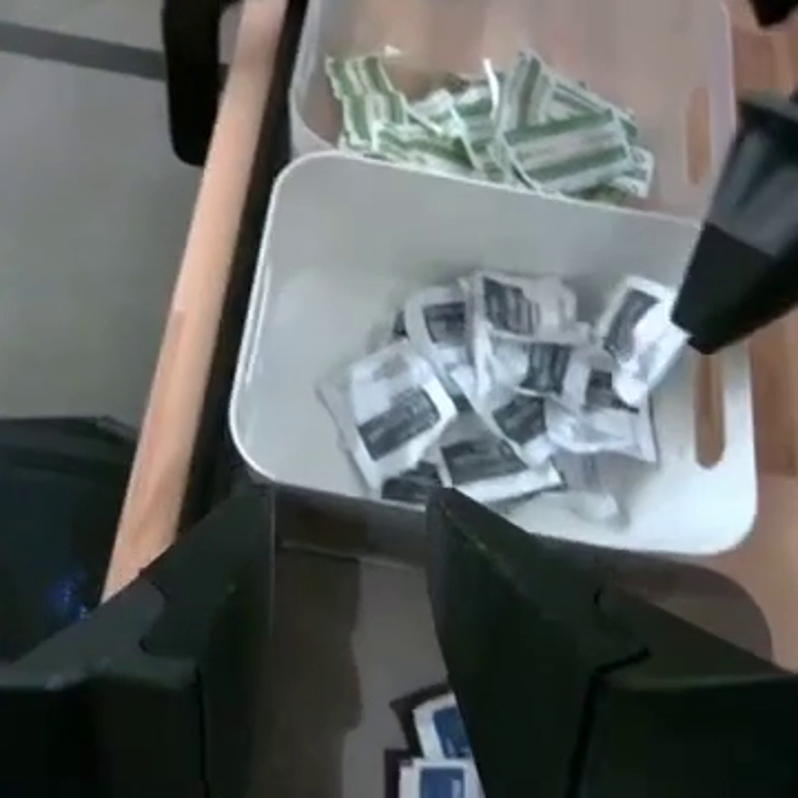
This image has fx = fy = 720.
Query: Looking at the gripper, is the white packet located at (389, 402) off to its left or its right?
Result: Should be right.
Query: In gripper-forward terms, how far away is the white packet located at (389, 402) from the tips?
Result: 20.8 centimeters more.
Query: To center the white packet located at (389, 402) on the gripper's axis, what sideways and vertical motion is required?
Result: Move 3.0 centimeters to the right and 5.4 centimeters down.
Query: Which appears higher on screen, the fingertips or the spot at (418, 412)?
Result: The spot at (418, 412) is higher in the photo.
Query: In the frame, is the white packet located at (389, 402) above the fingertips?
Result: Yes.
